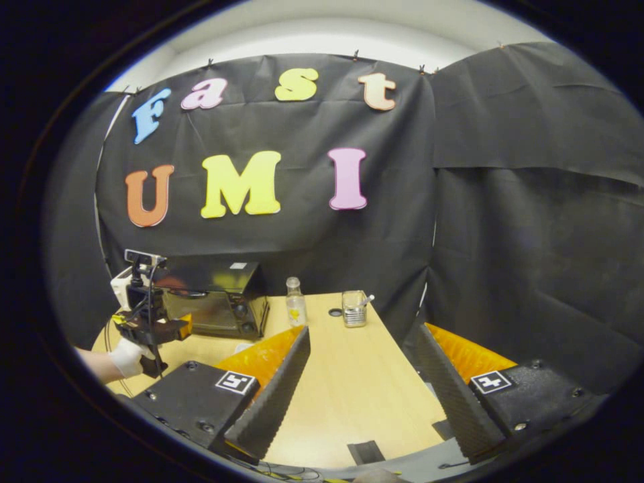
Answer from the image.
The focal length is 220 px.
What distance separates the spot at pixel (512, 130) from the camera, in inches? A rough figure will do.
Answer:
15 in
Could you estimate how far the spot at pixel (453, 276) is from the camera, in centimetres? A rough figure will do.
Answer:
79 cm
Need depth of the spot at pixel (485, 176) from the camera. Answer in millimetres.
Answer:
564 mm
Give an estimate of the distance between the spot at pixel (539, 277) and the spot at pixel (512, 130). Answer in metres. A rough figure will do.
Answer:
0.54 m
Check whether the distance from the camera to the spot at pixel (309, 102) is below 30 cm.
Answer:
no
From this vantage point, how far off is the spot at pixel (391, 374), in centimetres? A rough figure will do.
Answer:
42 cm
